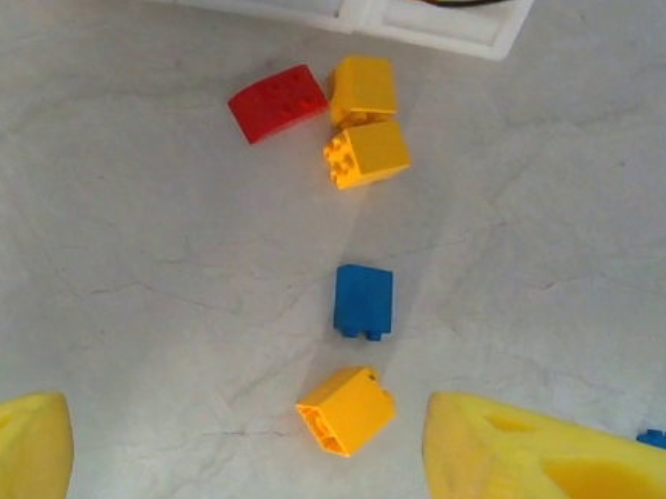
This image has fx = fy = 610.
If you rotated this photo by 180 degrees, would the blue lego seen at (363, 289) be the lower of the two, compared with the red lego seen at (285, 99)?
(A) no (B) yes
A
Which side of the gripper, right or left, faces away from the yellow lego seen at (349, 408) in the camera image?
(A) right (B) left
B
If the items were numbered upward starting from the bottom of the picture, which of the red lego seen at (285, 99) or the blue lego seen at (363, 289) gets the larger number?
(A) the red lego (B) the blue lego
A
